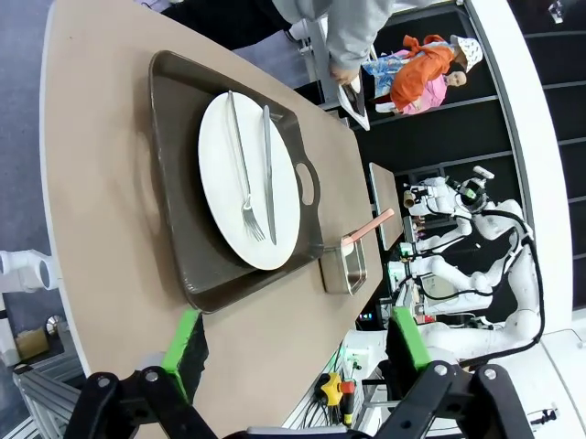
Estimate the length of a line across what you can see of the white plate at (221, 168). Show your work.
Actual span ≈ 25.3 cm
Edge pixels: (220, 95), (278, 267)
Span in the image = √((278 - 220)² + (267 - 95)²) = 182 px
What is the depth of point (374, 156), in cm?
442.3
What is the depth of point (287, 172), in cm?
56.3
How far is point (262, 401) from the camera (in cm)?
41.4
